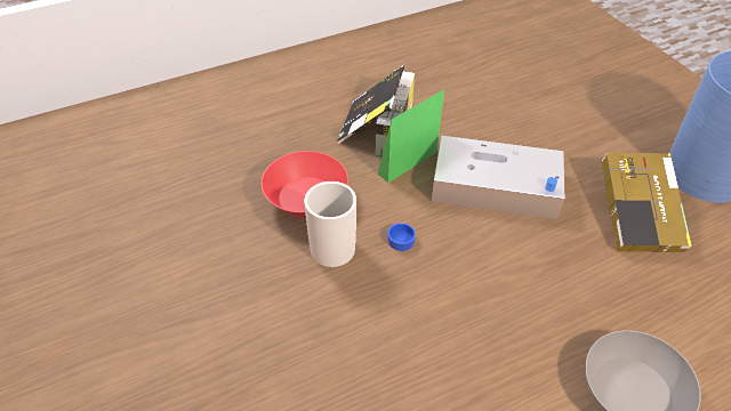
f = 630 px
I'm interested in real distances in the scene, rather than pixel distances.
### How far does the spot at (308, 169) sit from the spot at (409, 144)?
149 millimeters

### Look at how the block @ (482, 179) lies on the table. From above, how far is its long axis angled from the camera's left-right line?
11 degrees

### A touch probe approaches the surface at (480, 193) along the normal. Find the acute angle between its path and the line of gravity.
90 degrees

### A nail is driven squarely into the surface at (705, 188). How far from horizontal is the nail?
3 degrees

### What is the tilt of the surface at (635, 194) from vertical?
74 degrees

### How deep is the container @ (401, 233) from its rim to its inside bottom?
13 millimeters

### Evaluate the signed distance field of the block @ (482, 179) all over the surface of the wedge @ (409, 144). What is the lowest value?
8 millimeters

